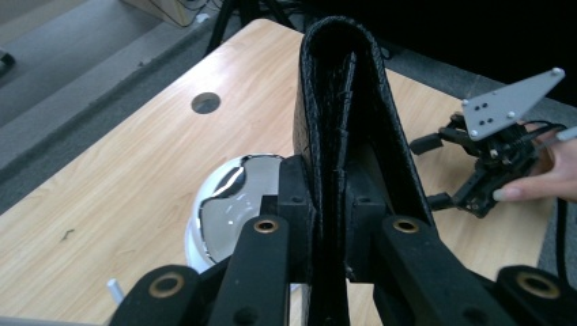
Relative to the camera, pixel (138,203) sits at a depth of 40.2 cm.
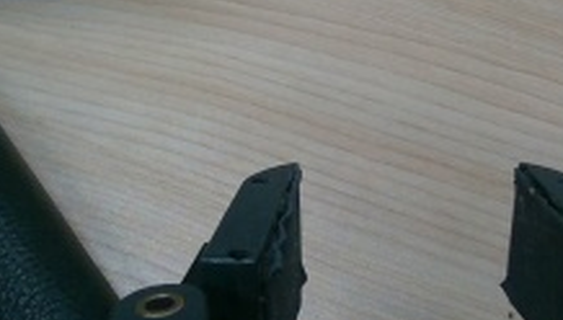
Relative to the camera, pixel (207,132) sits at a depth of 17.6 cm.
